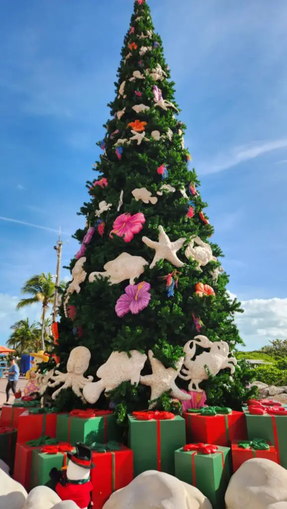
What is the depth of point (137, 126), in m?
6.31
